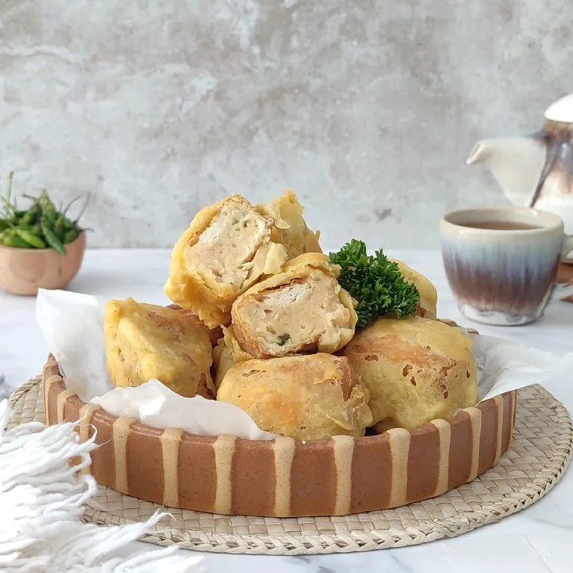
distance between the brown and white striped bowl at <286, 460> and the glazed cup rim at <503, 215> (mm):
332
the green curly parsley camera depth (mm):
620
the surface at <182, 148> depth beyond the brown and white striped bowl at <286, 460> (mm):
519
the surface at <74, 147> z-depth (mm):
1060
the glazed cup rim z-depth (mm):
819
distance camera to the surface at <383, 301> (mm):
613
the surface at <364, 175> depth (from camera) (mm):
1069
3D dist the surface at <383, 301> to the green curly parsley at <374, 283> (mm):
11
